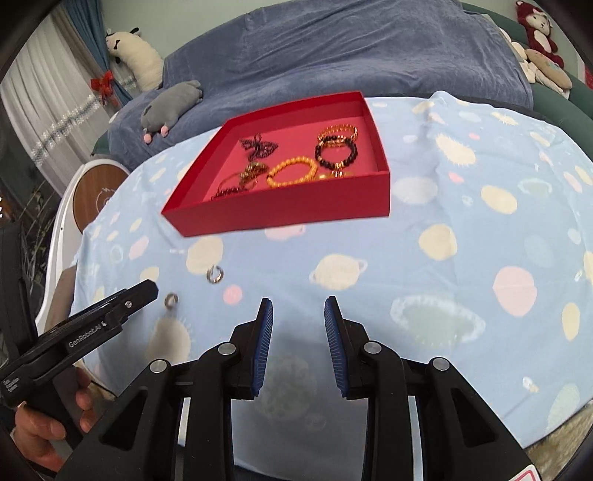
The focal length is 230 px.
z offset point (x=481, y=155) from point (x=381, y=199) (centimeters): 3.0
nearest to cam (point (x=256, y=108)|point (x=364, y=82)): point (x=364, y=82)
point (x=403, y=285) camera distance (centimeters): 15.4
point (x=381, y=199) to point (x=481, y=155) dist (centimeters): 18.9
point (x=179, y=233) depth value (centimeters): 27.2
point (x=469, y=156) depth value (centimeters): 21.1
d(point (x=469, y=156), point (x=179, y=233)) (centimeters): 38.6
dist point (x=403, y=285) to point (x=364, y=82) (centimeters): 84.8
